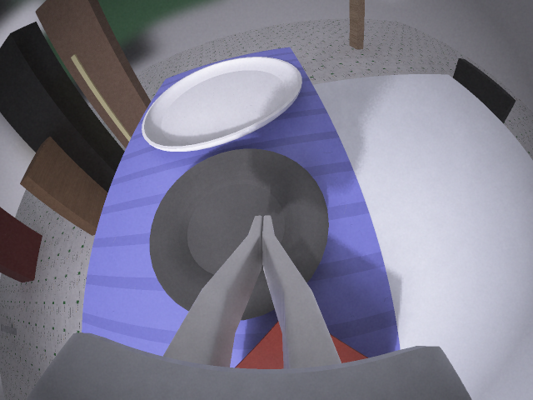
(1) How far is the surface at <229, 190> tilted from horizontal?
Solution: 0 deg
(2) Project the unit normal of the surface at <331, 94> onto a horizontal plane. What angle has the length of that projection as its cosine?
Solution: 90 deg
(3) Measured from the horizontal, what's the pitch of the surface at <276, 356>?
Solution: 0 deg
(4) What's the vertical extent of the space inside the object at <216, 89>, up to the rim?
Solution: 0.7 inches
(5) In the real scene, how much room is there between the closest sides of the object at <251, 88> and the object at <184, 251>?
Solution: 0.5 inches
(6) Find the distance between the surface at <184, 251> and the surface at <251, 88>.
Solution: 10.1 inches
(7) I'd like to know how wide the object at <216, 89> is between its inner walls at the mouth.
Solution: 9.7 inches
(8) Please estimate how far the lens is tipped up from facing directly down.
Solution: 33 deg
